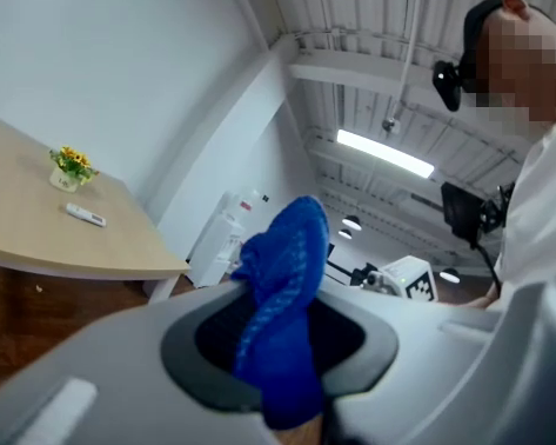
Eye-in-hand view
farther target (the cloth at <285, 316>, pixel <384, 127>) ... pixel <384, 127>
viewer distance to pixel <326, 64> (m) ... 1.29
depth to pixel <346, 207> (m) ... 4.64
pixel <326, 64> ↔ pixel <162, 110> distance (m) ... 1.56
